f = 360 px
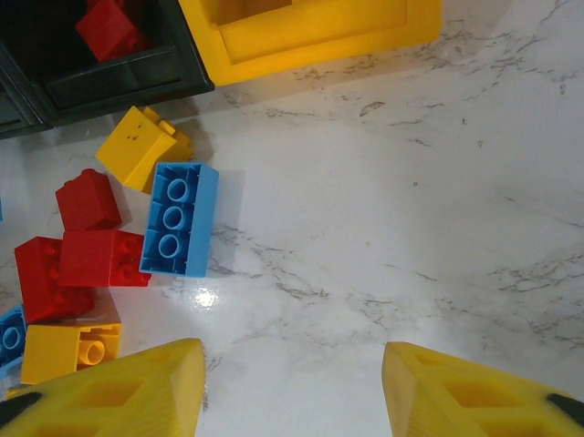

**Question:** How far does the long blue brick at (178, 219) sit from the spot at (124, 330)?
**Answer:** 80 millimetres

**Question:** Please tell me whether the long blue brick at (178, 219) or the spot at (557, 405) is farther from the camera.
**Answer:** the long blue brick at (178, 219)

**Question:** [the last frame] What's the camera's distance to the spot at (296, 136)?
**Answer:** 211 millimetres

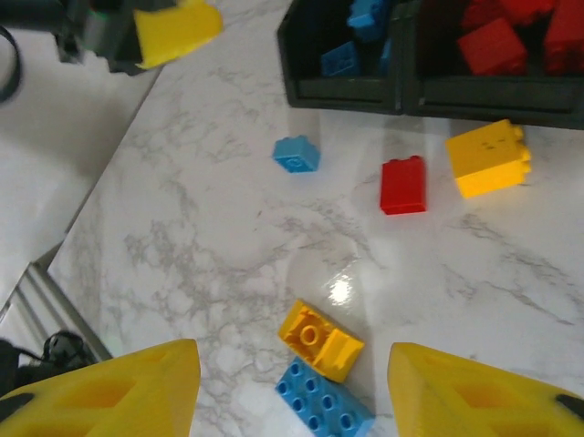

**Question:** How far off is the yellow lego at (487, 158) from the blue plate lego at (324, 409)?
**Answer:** 188 millimetres

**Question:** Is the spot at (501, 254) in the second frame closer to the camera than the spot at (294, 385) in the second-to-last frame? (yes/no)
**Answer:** no

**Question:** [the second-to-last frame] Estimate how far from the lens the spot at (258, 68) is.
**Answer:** 189 millimetres

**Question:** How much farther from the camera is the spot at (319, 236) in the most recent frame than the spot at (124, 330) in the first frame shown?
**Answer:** 85 millimetres

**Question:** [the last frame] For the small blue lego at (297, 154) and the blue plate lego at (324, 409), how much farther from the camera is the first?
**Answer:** 87 millimetres

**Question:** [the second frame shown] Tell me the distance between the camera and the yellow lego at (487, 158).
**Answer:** 221 millimetres

